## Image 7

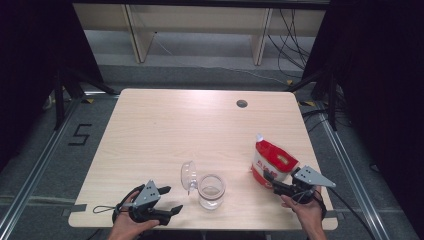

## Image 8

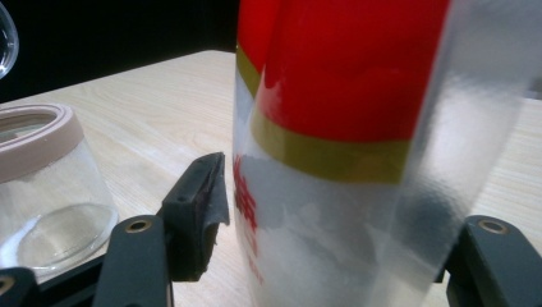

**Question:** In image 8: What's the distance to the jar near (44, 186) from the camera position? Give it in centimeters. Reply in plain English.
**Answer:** The depth is 15.7 cm.

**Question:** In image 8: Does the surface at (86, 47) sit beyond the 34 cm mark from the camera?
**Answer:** Yes.

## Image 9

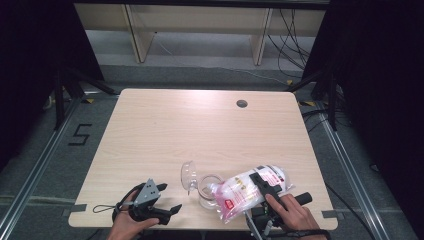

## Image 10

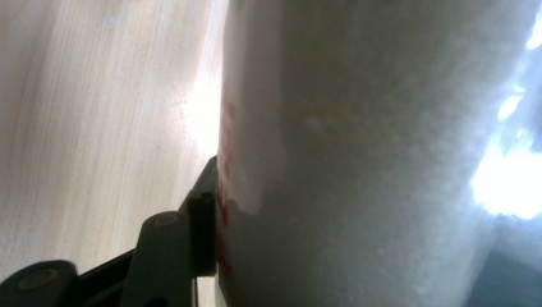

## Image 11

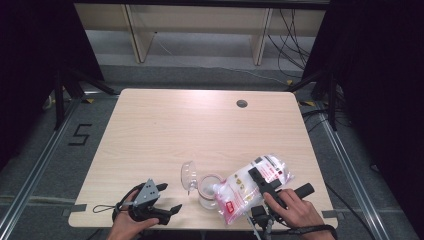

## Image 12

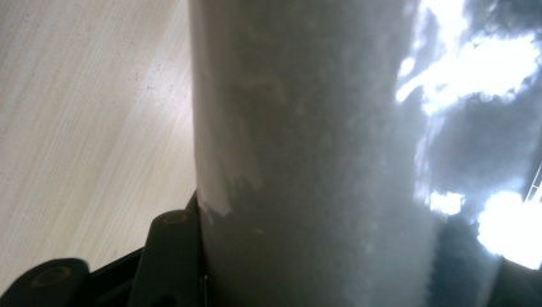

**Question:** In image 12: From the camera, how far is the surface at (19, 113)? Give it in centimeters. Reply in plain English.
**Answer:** 14.8 cm.

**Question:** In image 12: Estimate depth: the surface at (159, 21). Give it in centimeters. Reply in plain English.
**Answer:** 21.6 cm from the camera.

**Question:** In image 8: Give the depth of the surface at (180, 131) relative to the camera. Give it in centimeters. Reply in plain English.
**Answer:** 35.6 cm, roughly.

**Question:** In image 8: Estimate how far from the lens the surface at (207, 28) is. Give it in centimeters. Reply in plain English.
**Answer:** That's 104.5 cm.

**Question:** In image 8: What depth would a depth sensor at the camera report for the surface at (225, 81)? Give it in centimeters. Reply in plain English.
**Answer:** Roughly 51.8 cm from the viewpoint.

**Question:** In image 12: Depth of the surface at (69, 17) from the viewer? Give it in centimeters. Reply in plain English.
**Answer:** 15.2 cm or so.

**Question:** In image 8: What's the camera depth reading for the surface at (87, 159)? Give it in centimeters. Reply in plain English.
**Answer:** Approximately 18.4 cm.

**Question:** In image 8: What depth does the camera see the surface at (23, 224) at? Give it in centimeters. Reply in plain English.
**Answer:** The surface at (23, 224) sits about 16.1 cm away.

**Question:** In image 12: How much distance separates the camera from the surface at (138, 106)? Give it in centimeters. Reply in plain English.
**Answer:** The camera is 23.3 cm from the surface at (138, 106).

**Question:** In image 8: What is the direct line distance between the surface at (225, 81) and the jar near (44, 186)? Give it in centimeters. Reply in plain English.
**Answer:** Just about 39.5 cm.

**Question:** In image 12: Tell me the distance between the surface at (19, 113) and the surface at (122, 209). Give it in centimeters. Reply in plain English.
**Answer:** That's roughly 14.1 cm.

